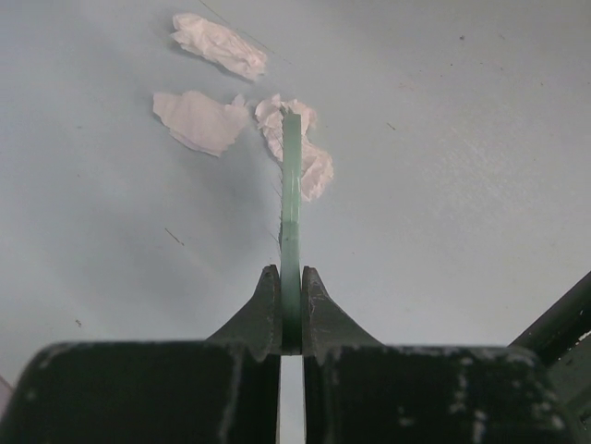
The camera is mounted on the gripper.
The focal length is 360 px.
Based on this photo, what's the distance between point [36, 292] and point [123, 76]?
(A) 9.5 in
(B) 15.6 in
(A) 9.5 in
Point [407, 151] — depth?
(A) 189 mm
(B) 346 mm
(B) 346 mm
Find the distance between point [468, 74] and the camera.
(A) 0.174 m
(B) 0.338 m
(B) 0.338 m
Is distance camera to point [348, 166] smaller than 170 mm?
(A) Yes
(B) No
(B) No
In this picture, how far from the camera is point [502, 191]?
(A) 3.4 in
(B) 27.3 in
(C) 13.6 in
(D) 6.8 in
(C) 13.6 in
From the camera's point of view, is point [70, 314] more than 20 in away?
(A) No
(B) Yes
(A) No
